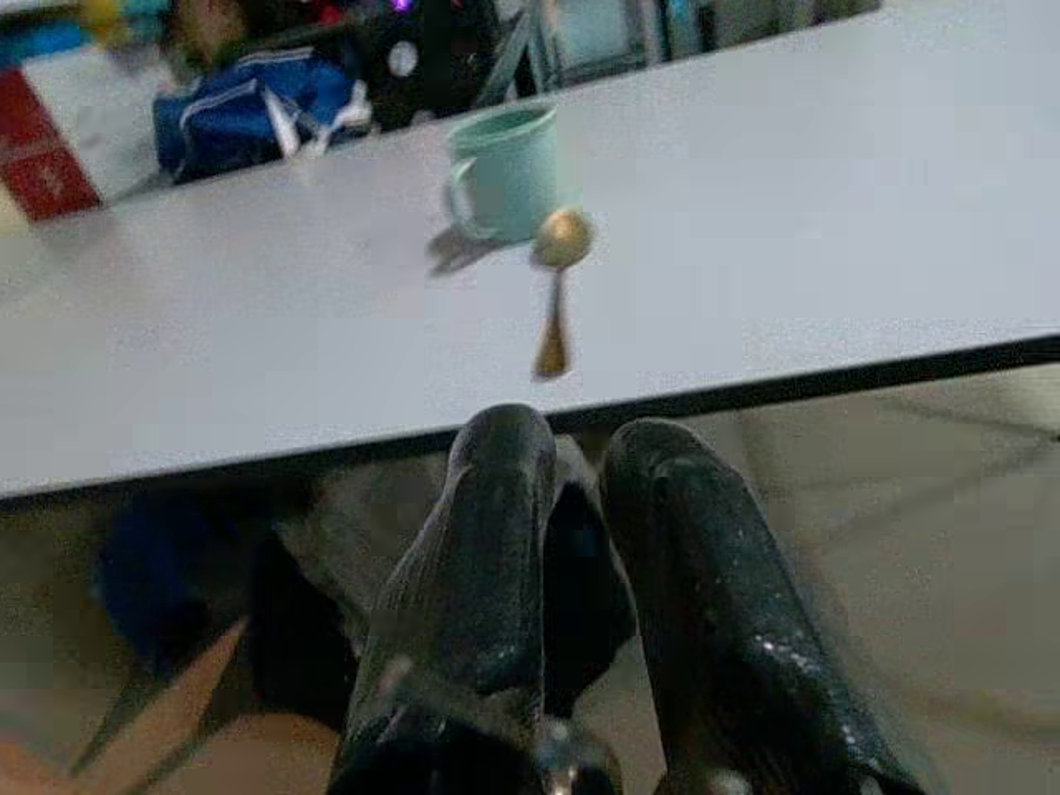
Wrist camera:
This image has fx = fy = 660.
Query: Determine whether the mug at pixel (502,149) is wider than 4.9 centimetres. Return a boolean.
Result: true
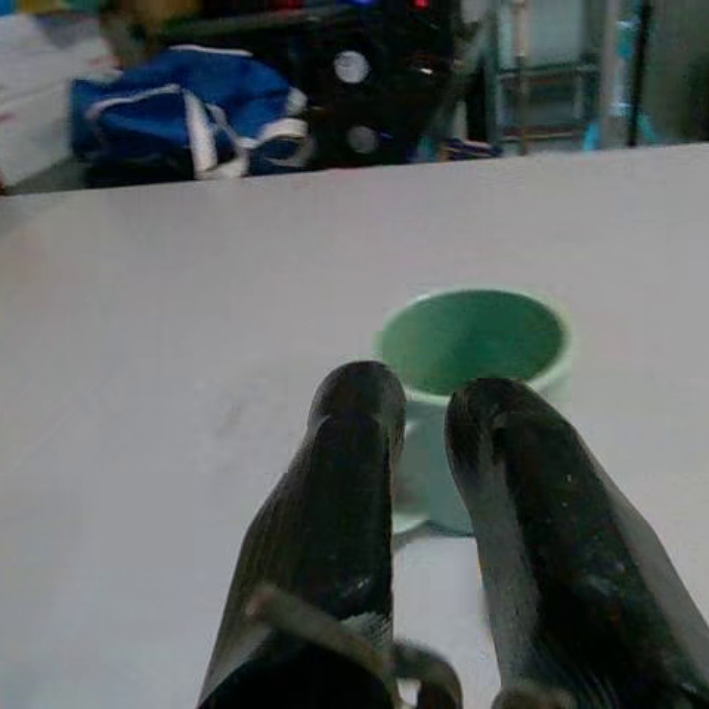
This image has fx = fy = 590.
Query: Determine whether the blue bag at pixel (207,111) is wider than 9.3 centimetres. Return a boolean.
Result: true
